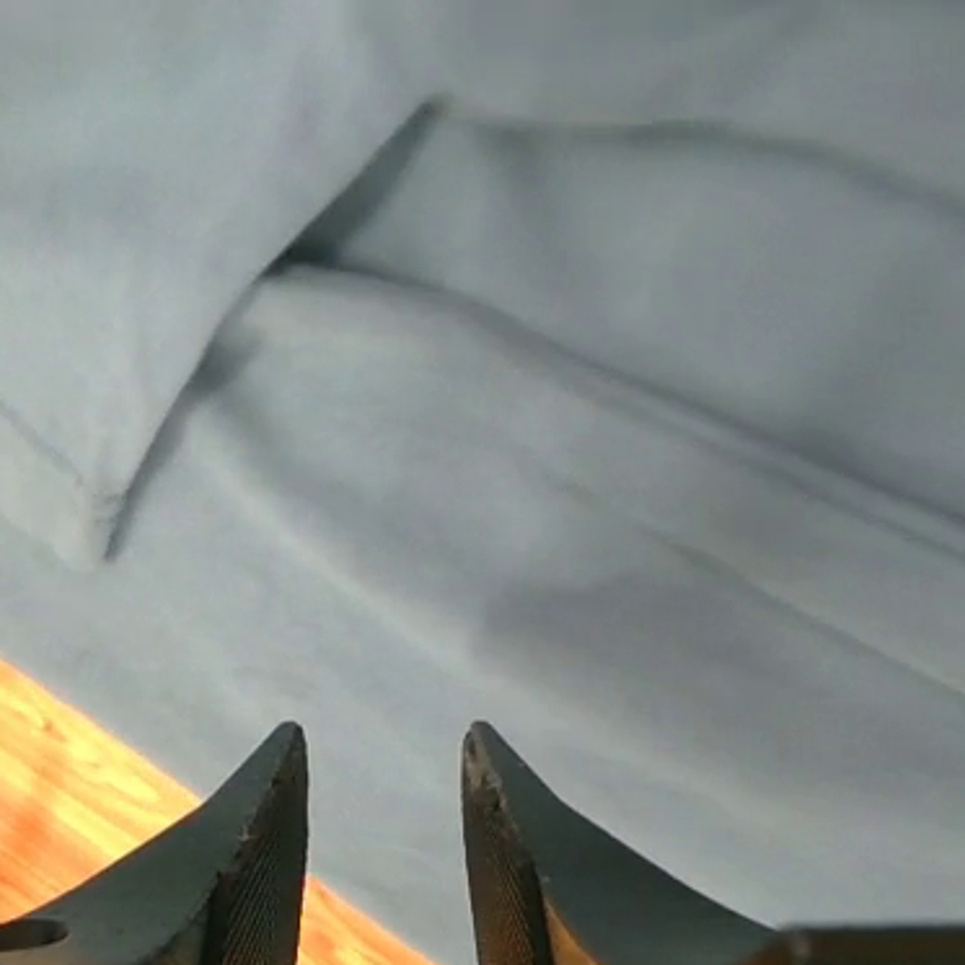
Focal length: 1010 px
**Is the smooth fabric at pixel (663, 389) less than 100 mm from the gripper's fingertips? Answer yes or no.**
yes

